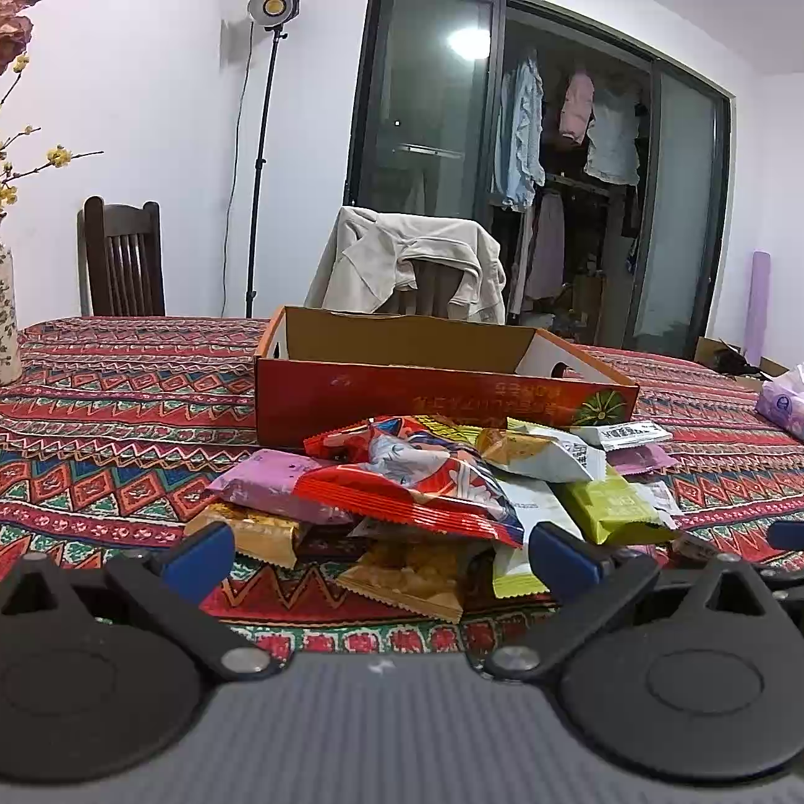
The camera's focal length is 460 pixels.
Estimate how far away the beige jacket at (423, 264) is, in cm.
135.7
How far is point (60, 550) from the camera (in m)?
0.202
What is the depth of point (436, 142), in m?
1.957
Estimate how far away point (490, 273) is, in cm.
130.9
